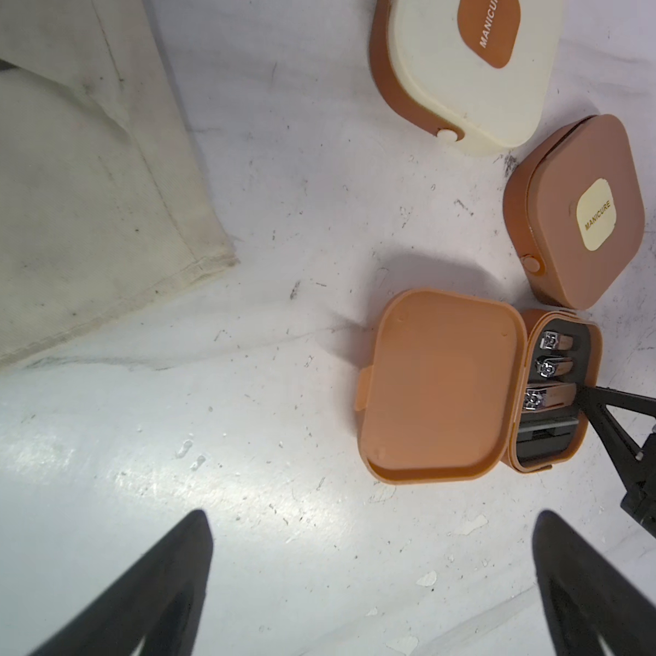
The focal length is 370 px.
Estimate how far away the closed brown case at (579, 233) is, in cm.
24.6
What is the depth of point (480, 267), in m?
0.25
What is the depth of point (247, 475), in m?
0.19
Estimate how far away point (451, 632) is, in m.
0.29
